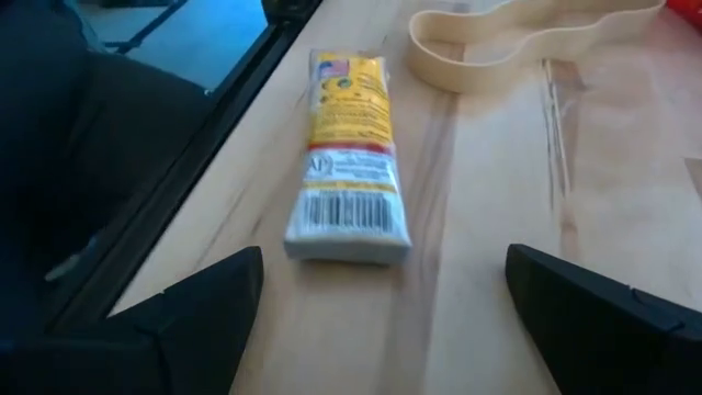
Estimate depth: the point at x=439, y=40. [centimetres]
~19.5 cm.
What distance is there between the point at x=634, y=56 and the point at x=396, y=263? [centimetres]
~17.0 cm.
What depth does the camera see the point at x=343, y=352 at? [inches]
~3.8 in.
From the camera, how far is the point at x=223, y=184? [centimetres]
~13.5 cm.
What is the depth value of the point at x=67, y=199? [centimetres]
~52.4 cm.
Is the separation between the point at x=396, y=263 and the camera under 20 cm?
Yes.
